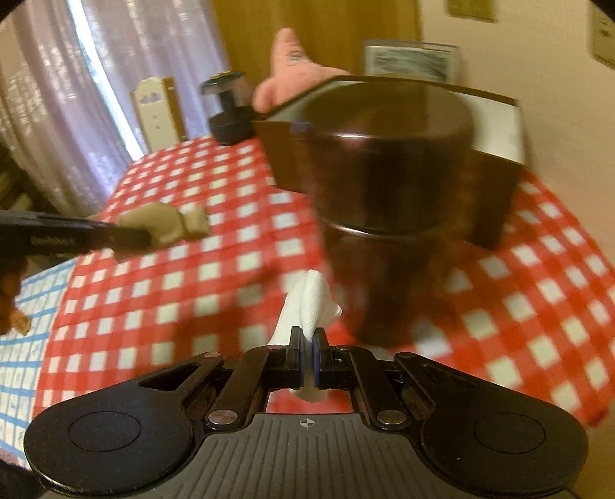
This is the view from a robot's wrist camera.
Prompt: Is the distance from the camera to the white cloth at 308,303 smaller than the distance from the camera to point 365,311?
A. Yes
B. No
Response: A.

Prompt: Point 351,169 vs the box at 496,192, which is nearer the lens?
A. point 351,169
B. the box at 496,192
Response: A.

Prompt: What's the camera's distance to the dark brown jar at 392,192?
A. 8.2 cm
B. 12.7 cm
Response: B.

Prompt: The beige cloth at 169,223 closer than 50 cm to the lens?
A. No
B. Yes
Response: B.

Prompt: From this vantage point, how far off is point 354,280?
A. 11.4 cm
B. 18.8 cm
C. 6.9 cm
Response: B.

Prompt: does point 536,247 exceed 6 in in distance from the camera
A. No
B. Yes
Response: B.

